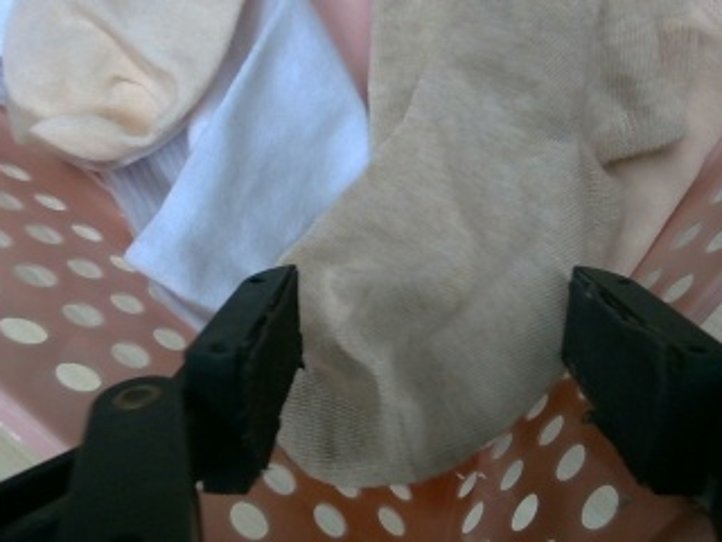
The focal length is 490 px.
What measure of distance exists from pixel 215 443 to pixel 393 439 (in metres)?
0.040

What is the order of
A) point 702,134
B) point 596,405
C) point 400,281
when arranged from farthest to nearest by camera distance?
1. point 702,134
2. point 400,281
3. point 596,405

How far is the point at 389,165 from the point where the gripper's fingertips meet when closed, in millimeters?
33

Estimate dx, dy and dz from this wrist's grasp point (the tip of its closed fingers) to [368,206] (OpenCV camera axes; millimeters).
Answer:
(-14, -21, 2)

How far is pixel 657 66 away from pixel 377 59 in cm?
7.8

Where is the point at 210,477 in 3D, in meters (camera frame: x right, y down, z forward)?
(-0.021, 0.029, 0.071)

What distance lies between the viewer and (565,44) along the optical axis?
0.392 ft

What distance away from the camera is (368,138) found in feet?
0.481

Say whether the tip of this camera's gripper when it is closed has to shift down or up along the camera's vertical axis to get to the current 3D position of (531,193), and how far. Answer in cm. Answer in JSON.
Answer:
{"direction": "up", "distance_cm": 2.5}

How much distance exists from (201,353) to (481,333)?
0.185 ft

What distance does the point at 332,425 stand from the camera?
0.098 m

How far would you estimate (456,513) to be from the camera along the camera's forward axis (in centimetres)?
12.9

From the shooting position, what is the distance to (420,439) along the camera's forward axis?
0.099 m

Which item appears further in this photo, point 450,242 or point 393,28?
point 393,28

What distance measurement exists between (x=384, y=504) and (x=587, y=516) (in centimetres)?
5.6

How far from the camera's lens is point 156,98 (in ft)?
0.459

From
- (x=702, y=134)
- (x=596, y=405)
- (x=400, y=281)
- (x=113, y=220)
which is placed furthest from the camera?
(x=113, y=220)

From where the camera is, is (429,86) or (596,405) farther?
(429,86)

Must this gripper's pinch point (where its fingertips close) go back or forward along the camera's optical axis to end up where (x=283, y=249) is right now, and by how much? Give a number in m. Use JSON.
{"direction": "forward", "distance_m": 0.029}

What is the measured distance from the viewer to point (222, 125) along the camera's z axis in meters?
0.127

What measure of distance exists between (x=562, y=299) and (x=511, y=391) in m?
0.022

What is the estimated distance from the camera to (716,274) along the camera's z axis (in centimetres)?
10.1

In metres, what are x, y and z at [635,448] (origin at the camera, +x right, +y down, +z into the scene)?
(0.039, 0.025, 0.067)

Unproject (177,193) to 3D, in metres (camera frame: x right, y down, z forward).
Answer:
(-0.046, -0.019, 0.125)

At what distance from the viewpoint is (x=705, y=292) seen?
0.332 ft

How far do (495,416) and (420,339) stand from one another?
2.2cm

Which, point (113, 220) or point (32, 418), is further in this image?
point (113, 220)
